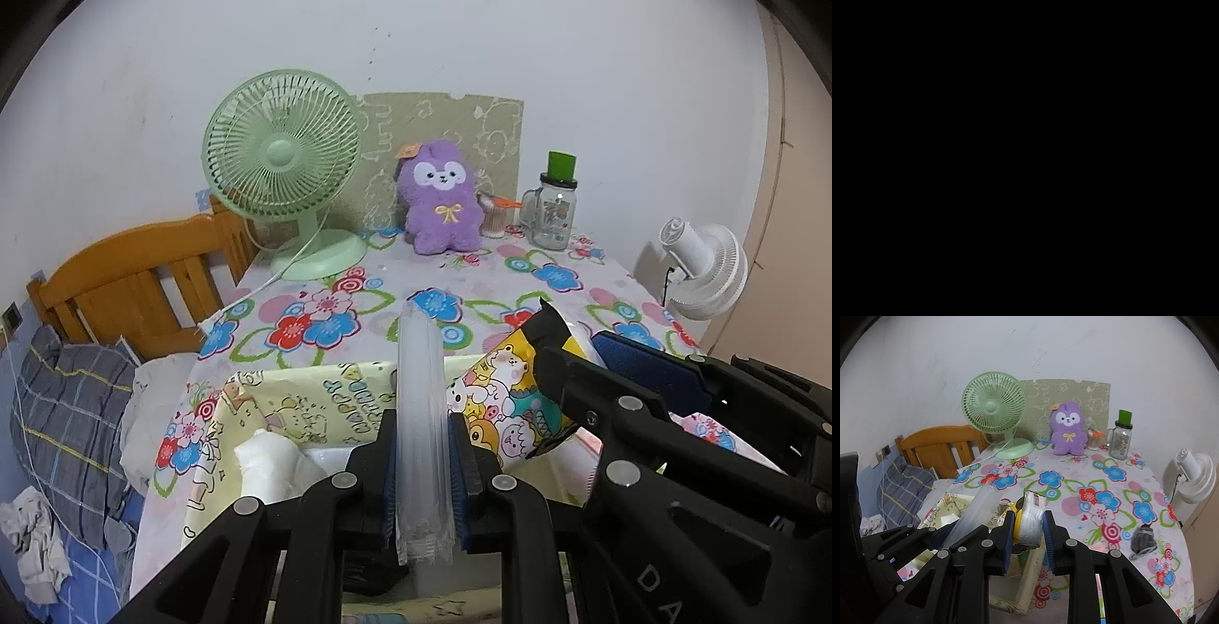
[request] Give me the depth of the cartoon snack bag at (1029, 520).
[reply] I'd say 0.112 m.
[request] How much further from the lens than the spot at (1099, 511) is the spot at (1105, 381)?
[reply] It's 0.132 m deeper.
[request] The spot at (1005, 486) closer than 0.57 m to the lens?
[reply] Yep
[request] what is distance of the spot at (1039, 480) to the camera
[reply] Depth: 0.430 m.
